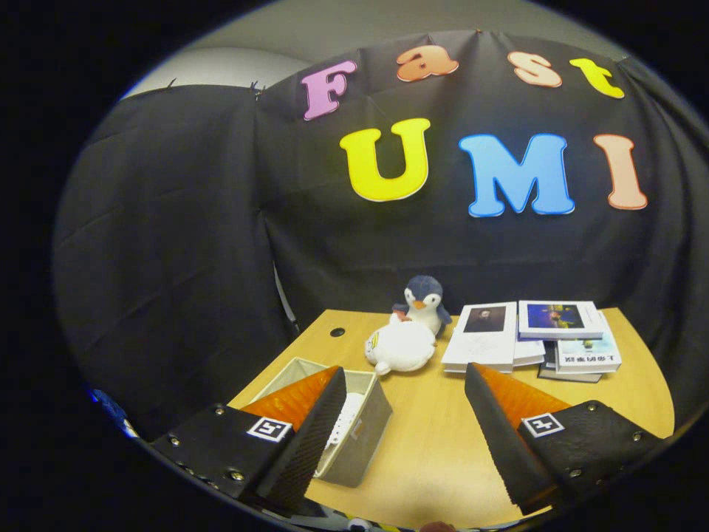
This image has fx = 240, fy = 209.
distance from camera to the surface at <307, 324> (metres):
1.32
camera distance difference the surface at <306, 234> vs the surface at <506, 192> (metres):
0.45
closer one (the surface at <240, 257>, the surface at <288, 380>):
surface at <288, 380>
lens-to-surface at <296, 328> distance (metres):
1.34
